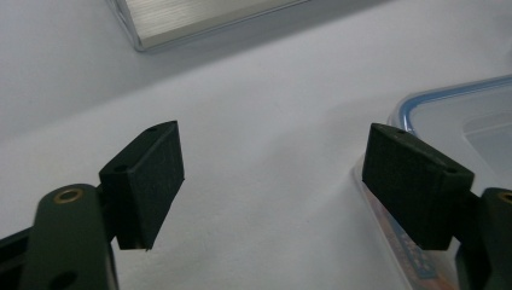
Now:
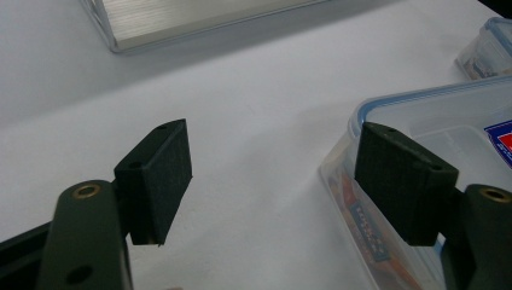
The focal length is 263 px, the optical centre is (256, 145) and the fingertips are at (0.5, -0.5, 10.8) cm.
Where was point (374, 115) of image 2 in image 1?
[420, 112]
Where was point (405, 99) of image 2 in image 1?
[457, 93]
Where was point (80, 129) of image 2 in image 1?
[105, 130]
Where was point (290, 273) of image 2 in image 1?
[320, 285]
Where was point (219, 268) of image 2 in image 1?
[243, 277]
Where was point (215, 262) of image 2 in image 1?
[239, 270]
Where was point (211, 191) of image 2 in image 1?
[236, 194]
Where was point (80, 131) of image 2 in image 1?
[105, 131]
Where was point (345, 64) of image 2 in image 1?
[383, 55]
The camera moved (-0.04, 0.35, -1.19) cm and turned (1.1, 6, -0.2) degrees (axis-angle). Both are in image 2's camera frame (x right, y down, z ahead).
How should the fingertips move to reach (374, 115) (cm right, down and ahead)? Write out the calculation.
Same point in image 1: (420, 112)
Lens distortion: small
Without the rotation = (420, 112) rotated by (-1.1, -6, 0.2) degrees = (384, 119)
Disparity in x = 384 - 374 = 10 px
Pixels from centre = 384 - 256 = 128 px
Depth = (focal length × move right - pixels from centre × move ahead) / disparity = (263 × (-0.04) - 128 × (-1.19)) / 10 = (-10.52 - (-152.32)) / 10 = 141.8 / 10 = 14.2 cm
Right of the camera = (x - centre x) × depth / focal length = (374 - 256) × 14.2 / 263 = 6.4 cm
Down from the camera = (y - centre y) × depth / focal length = (115 - 145) × 14.2 / 263 = -1.6 cm
Offset = (right, down, depth) - fingertips = (6.4, -1.6, 14.2) - (0.5, -0.5, 10.8) = (5.9, -1.1, 3.4) cm
Between the fingers? no
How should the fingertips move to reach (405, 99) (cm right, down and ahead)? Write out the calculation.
Same point in image 1: (457, 93)
Lens distortion: small, but the point shifts too little to triangulate reliably
Depth by eye ≈ 15.6 cm
Right of the camera = (x - centre x) × depth / focal length = (405 - 256) × 15.6 / 263 = 8.8 cm
Down from the camera = (y - centre y) × depth / focal length = (99 - 145) × 15.6 / 263 = -2.7 cm
Offset = (right, down, depth) - fingertips = (8.8, -2.7, 15.6) - (0.5, -0.5, 10.8) = (8.3, -2.2, 4.8) cm
Between the fingers? no
